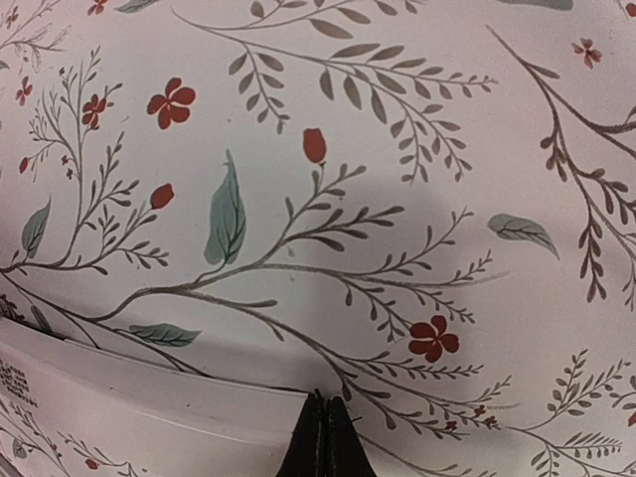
How far is the surface at <118, 171> from the surface at <426, 355>? I need it in centimetres. Number only.
=> 11.2
How far is the surface at <447, 410> to the surface at <365, 200>? I need it in centimetres. Number only.
=> 6.8
please estimate depth for the surface at <249, 156>
I need it in centimetres. Number only.
=> 9.1
The surface at <118, 171> or the surface at <571, 53>, which one's closer?
=> surface at <571, 53>
Measure the surface at <571, 53> to the surface at <511, 260>, straight line. I need it in centimetres. Number only.
=> 6.8
Is the surface at <511, 260> in excess of 12 centimeters from the lens? Answer yes or no.
=> No
From the camera, how far is the surface at <365, 200>? I need it in centimetres. Number only.
=> 8.7
